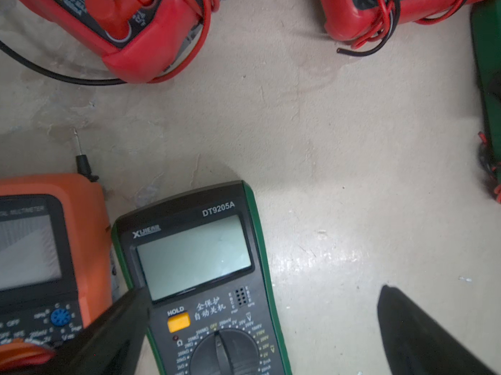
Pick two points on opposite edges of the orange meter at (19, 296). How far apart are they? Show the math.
Physical size ~ 8.3 cm
Endpoints: (1, 179), (30, 365)
Apparent size = sqrt((30 - 1)**2 + (365 - 179)**2) = 188 px
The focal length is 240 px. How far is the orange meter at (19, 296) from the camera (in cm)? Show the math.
Depth = focal length * physical size / apparent size = 240 * 8.3 / 188 = 10.6 cm
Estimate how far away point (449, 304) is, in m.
0.215
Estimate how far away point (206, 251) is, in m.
0.146
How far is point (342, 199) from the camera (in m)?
0.189
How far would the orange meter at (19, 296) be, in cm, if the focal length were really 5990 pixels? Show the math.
Depth = focal length * physical size / apparent size = 5990 * 8.3 / 188 = 264.5 cm
